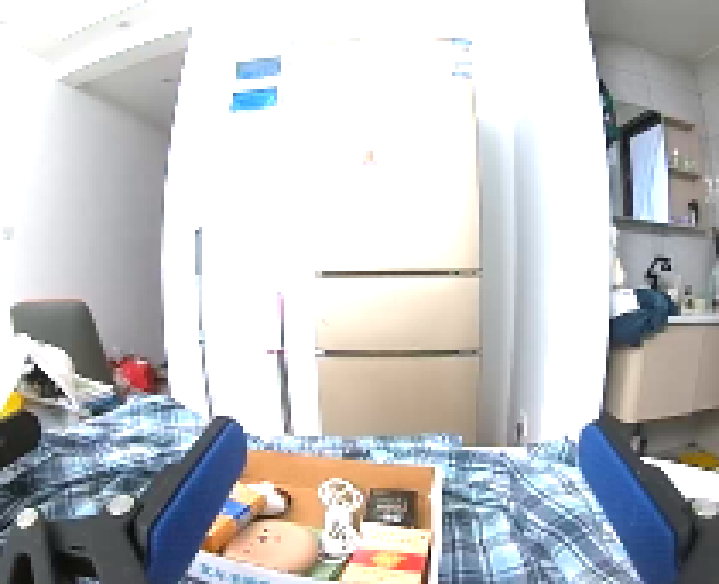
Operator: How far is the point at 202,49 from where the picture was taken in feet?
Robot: 5.8
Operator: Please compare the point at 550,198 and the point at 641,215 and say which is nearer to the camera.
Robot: point at 550,198
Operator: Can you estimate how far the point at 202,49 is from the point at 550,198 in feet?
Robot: 6.3
